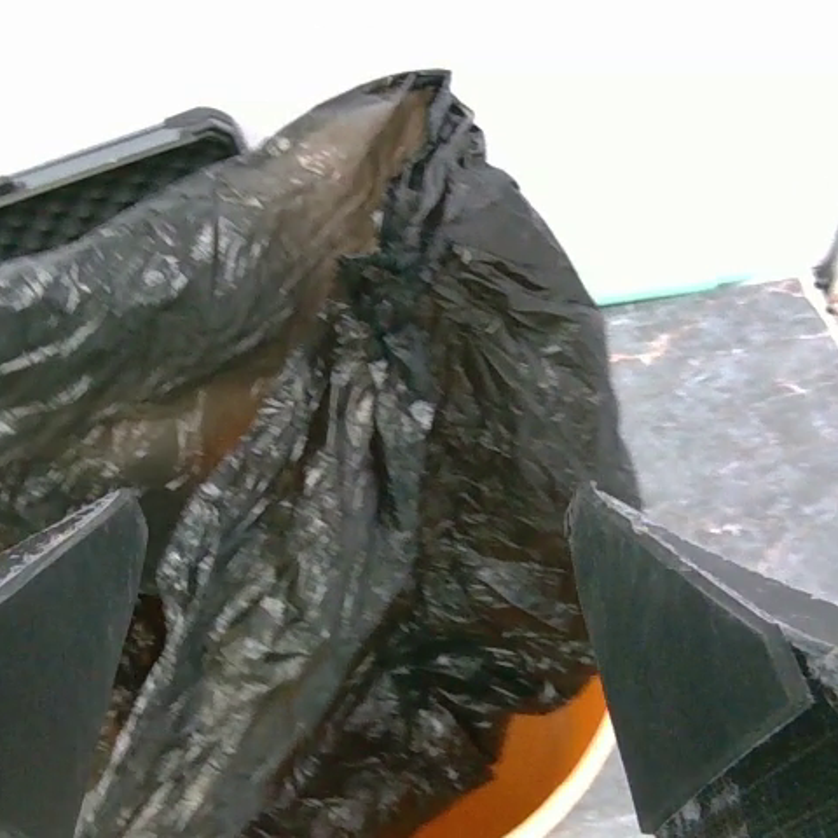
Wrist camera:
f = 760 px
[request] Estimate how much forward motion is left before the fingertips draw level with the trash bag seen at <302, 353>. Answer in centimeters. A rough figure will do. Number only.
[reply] 7
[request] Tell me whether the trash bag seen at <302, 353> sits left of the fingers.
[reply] Yes
